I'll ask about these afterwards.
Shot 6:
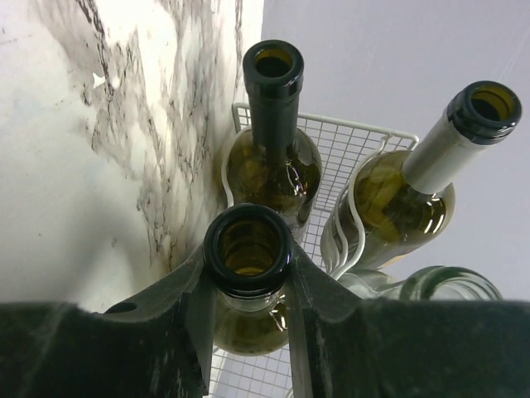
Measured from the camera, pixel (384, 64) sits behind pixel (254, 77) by 171mm.
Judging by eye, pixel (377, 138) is 283mm from the camera.
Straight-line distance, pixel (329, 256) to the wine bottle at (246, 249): 209mm.
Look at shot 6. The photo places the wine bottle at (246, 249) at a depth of 139mm.
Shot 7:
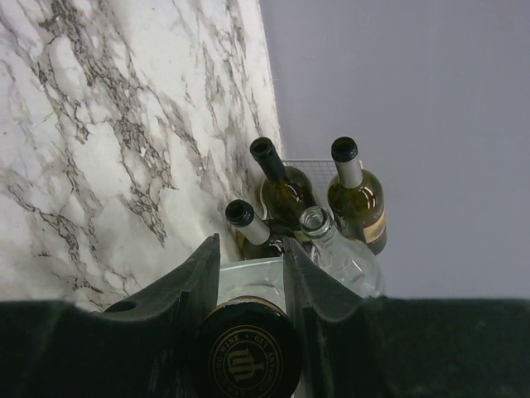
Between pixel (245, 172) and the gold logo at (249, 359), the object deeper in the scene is pixel (245, 172).
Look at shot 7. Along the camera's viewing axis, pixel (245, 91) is 443mm out.
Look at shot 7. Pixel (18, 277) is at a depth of 194mm.
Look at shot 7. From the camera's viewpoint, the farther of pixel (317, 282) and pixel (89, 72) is pixel (89, 72).
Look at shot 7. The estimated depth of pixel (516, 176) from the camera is 495mm.
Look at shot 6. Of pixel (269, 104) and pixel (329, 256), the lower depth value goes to pixel (269, 104).
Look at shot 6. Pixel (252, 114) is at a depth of 181mm.
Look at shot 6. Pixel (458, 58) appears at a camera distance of 304mm.
